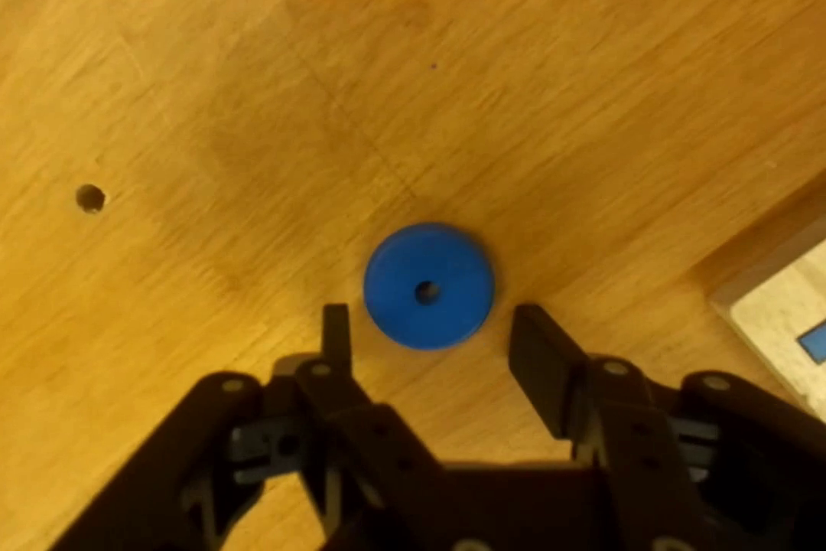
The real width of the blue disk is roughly 0.04 meters.
